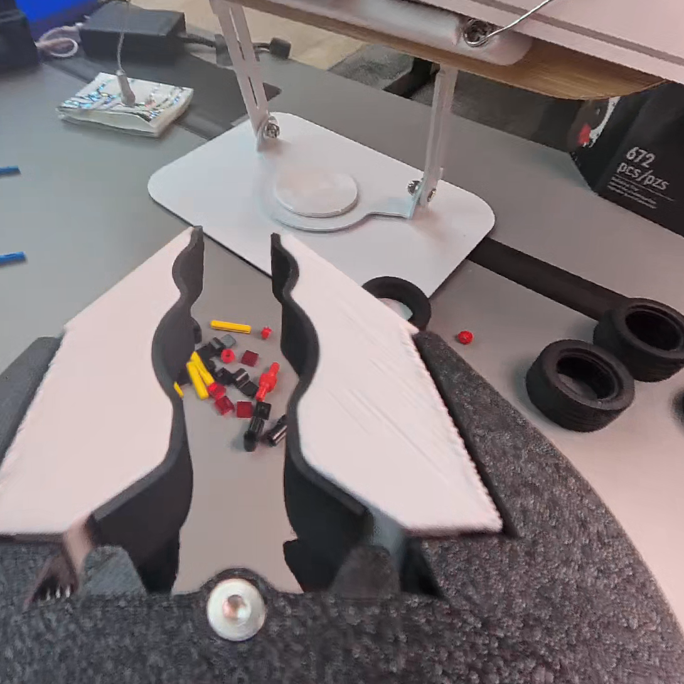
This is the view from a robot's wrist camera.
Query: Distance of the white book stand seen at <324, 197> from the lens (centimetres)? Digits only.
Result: 36.2
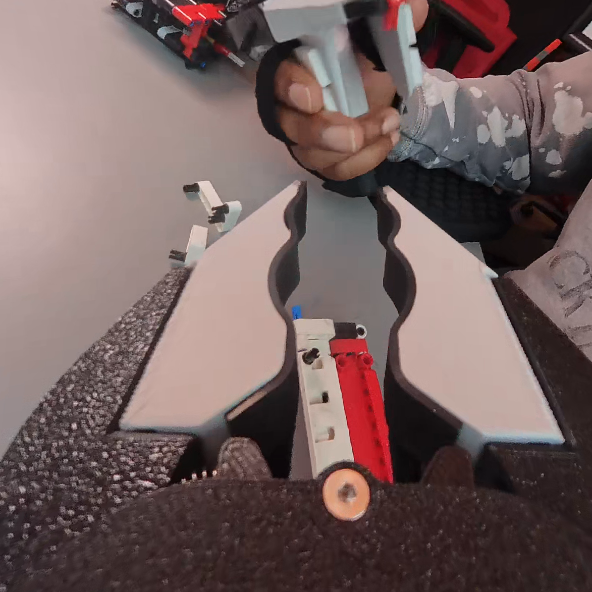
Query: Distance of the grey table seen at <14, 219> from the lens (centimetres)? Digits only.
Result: 20.6
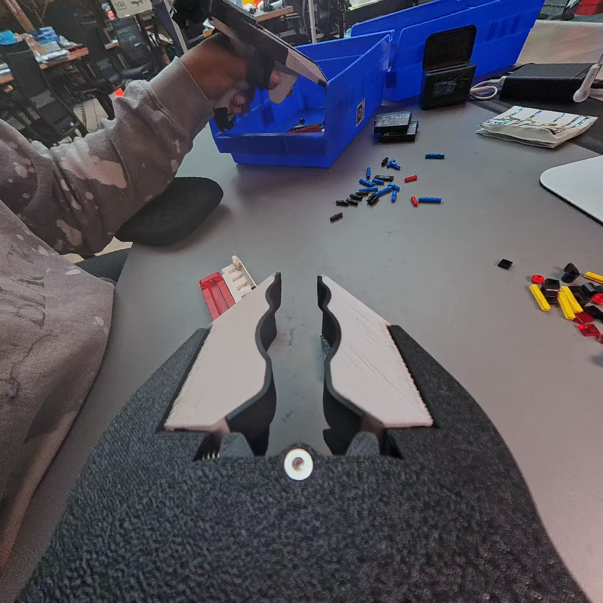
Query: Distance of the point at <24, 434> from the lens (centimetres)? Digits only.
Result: 17.0
